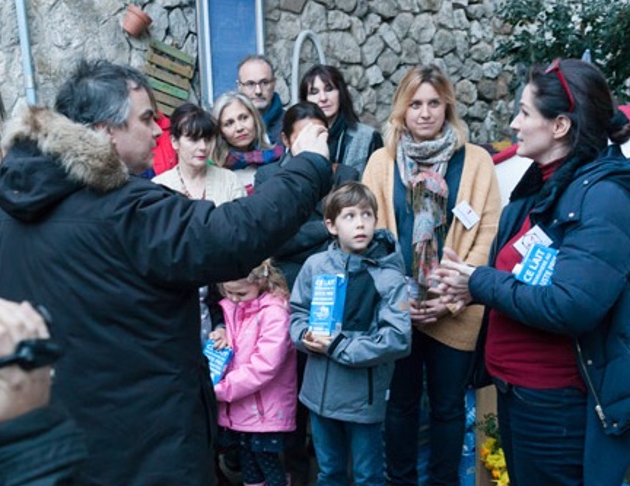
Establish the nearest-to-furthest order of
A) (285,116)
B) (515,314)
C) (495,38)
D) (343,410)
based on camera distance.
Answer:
(515,314), (343,410), (285,116), (495,38)

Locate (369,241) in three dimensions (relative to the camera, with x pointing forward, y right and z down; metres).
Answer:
(3.03, 0.21, 0.00)

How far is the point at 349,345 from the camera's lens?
9.56ft

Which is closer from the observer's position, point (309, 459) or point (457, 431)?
point (457, 431)

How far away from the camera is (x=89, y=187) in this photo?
1.84m

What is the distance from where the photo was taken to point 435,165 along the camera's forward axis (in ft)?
10.8

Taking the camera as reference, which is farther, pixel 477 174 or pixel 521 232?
pixel 477 174

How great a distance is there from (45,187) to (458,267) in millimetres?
1106

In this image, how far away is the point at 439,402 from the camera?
324 centimetres

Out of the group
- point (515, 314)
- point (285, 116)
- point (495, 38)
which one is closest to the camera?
point (515, 314)

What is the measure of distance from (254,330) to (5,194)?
1.59 metres

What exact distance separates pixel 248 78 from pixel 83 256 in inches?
90.8

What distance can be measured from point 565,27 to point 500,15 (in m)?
0.79

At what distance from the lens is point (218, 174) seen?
347 centimetres

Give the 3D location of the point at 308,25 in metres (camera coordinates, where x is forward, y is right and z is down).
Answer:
(6.08, -0.05, -1.60)

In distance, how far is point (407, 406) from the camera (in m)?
3.35

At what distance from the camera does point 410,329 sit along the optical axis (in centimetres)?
295

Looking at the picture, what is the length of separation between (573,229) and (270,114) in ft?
7.56

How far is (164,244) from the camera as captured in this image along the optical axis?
5.86ft

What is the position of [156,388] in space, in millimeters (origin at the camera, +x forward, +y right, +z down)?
(1897, -376, 347)

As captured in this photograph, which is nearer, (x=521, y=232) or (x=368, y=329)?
(x=521, y=232)

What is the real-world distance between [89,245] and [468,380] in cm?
186

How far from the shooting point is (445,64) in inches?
277
